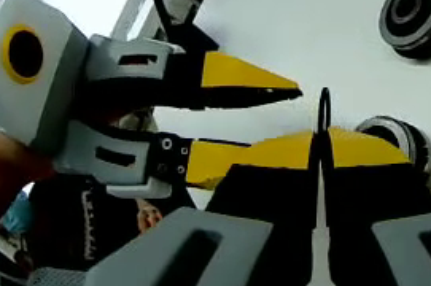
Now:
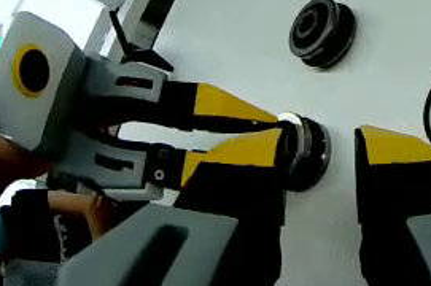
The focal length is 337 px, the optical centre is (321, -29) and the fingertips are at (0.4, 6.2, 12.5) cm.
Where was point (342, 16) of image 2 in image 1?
out of view
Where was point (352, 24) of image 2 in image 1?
out of view
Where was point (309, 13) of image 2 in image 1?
out of view
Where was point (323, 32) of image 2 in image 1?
[430, 18]
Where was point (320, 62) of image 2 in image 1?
[420, 54]
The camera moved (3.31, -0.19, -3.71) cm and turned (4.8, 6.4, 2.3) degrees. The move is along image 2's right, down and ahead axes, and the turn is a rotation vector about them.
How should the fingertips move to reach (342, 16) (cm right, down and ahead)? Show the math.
Match in image 1: out of view, so can't triangulate
Depth by eye ~ 19.5 cm
Right of the camera = (x - centre x) * depth / focal length = (342 - 321) * 19.5 / 337 = 1.2 cm
Down from the camera = (y - centre y) * depth / focal length = (16 - (-29)) * 19.5 / 337 = 2.6 cm
From the fingertips = (right, down, depth) - fingertips = (1.2, 2.6, 19.5) - (0.4, 6.2, 12.5) = (0.8, -3.6, 7.0) cm
Between the fingers? no
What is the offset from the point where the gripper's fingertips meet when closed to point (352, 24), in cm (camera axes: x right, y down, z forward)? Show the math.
Match in image 1: out of view, so can't triangulate
Depth by eye ~ 19.6 cm
Right of the camera = (x - centre x) * depth / focal length = (352 - 321) * 19.6 / 337 = 1.8 cm
Down from the camera = (y - centre y) * depth / focal length = (24 - (-29)) * 19.6 / 337 = 3.1 cm
From the fingertips = (right, down, depth) - fingertips = (1.8, 3.1, 19.6) - (0.4, 6.2, 12.5) = (1.4, -3.1, 7.1) cm
Between the fingers? no
